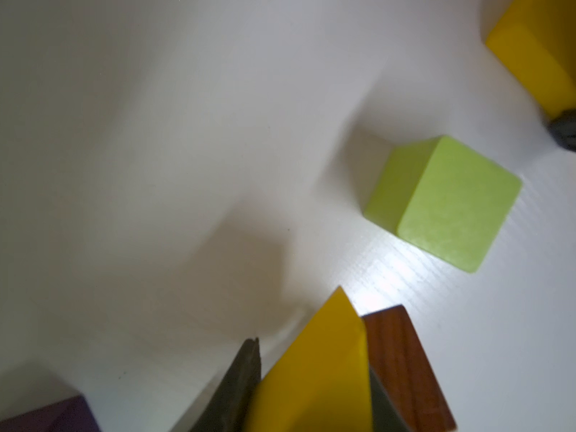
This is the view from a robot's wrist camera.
camera depth of point (x=561, y=97):
8.2 cm.
3D dist point (x=347, y=121) to point (x=21, y=112):
11.3 cm.
est. distance point (x=332, y=270) to point (x=525, y=107):
9.6 cm.
